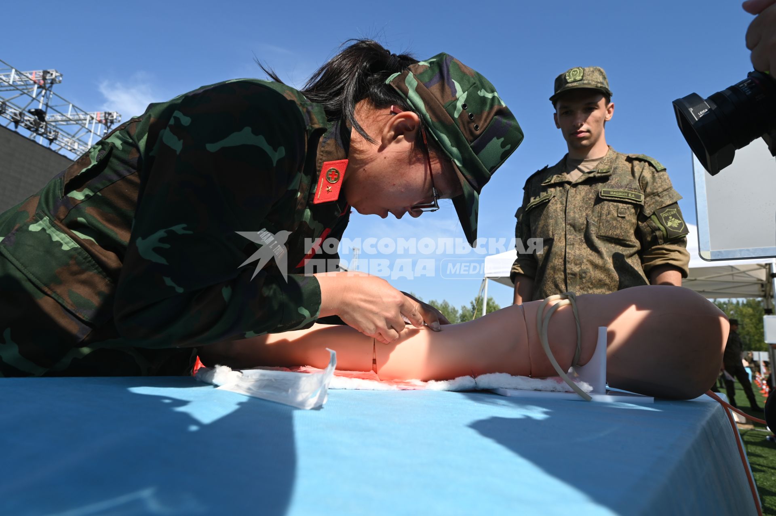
- distance the white plastic stand @ (x=589, y=377) to the camouflage cap @ (x=462, y=123): 36.6 cm
- the white plastic stand max extent: 19.0 cm
- sensor-to-camouflage cap @ (x=462, y=123) distance: 73.2 cm
